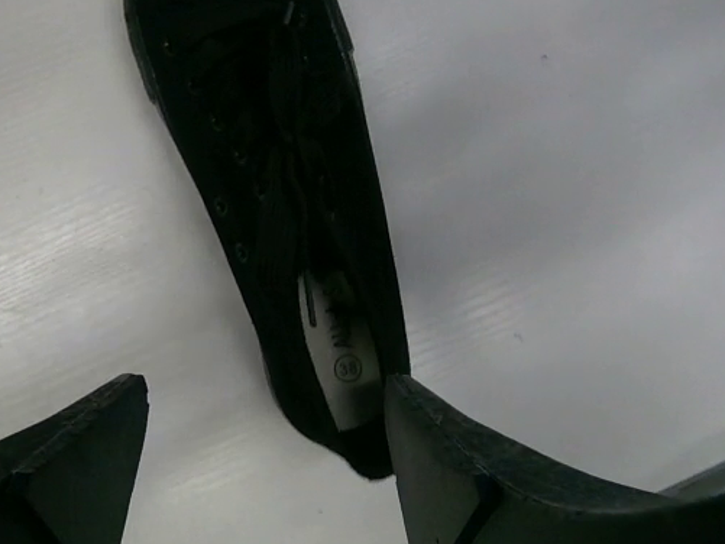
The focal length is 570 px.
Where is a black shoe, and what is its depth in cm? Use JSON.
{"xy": [242, 49], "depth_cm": 22.0}
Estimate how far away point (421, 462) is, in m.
0.110
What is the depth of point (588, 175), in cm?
28.0
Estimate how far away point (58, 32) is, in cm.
24.7
